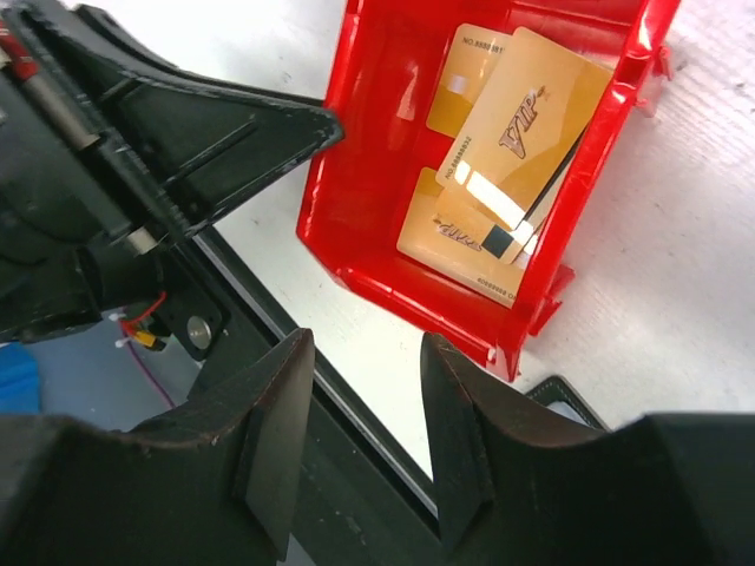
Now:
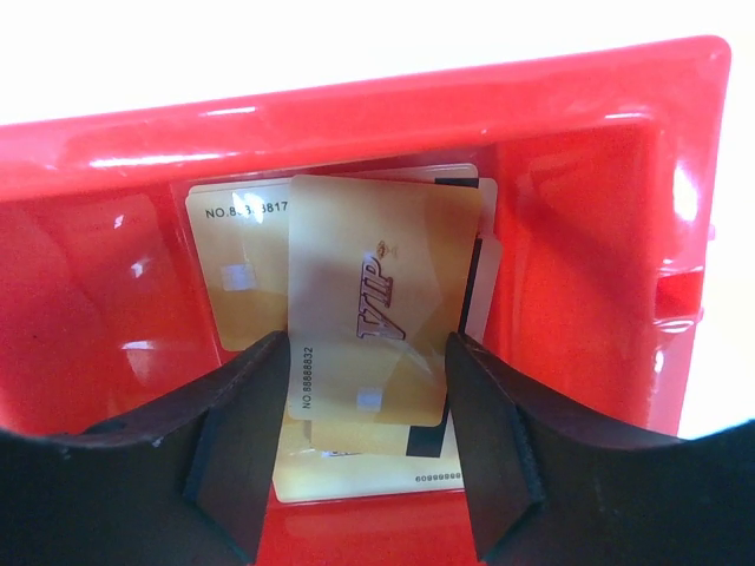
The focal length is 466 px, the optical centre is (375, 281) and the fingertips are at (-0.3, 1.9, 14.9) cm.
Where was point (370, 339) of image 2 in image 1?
[504, 149]
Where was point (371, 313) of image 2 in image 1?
[514, 131]
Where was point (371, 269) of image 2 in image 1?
[528, 101]
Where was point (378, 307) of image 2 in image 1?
[520, 129]
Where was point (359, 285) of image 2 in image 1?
[516, 109]
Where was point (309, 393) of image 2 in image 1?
[453, 168]
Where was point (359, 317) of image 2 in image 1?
[505, 131]
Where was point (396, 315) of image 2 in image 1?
[527, 139]
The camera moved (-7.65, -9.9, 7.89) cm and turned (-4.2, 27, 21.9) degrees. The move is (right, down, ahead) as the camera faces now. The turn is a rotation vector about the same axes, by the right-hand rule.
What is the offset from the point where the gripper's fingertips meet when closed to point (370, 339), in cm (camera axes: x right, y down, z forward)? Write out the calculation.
In image 1: (504, 149)
Lens distortion: small
With the camera's turn undone = (504, 149) rotated by (4.2, -27, -21.9) degrees = (218, 113)
Parallax in y = 113 − 339 = -226 px
Pixels from centre = 113 − 281 = -168 px
Depth = (focal length × move down − pixels from centre × move ahead) ÷ parallax = (466 × (-9.9) − (-168) × 7.89) ÷ (-226) = (-4613.4 − (-1325.52)) ÷ (-226) = -3287.88 ÷ (-226) = 14.5 cm
Right of the camera = (x − centre x) × depth ÷ focal length = (370 − 375) × 14.5 ÷ 466 = -0.2 cm
Down from the camera = (y − centre y) × depth ÷ focal length = (339 − 281) × 14.5 ÷ 466 = 1.8 cm
From the fingertips = (right, down, depth) − fingertips = (-0.2, 1.8, 14.5) − (-0.3, 1.9, 14.9) = (0.1, -0.1, -0.4) cm
Would the fingertips close on that exact spot? yes
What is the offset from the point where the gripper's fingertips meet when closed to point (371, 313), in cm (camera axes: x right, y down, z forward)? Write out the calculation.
In image 1: (514, 131)
Lens distortion: small
With the camera's turn undone = (514, 131) rotated by (4.2, -27, -21.9) degrees = (220, 92)
Parallax in y = 92 − 313 = -221 px
Pixels from centre = 92 − 281 = -189 px
Depth = (focal length × move down − pixels from centre × move ahead) ÷ parallax = (466 × (-9.9) − (-189) × 7.89) ÷ (-221) = (-4613.4 − (-1491.21)) ÷ (-221) = -3122.19 ÷ (-221) = 14.1 cm
Right of the camera = (x − centre x) × depth ÷ focal length = (371 − 375) × 14.1 ÷ 466 = -0.1 cm
Down from the camera = (y − centre y) × depth ÷ focal length = (313 − 281) × 14.1 ÷ 466 = 1.0 cm
From the fingertips = (right, down, depth) − fingertips = (-0.1, 1.0, 14.1) − (-0.3, 1.9, 14.9) = (0.2, -0.9, -0.8) cm
Would the fingertips close on that exact spot? maybe
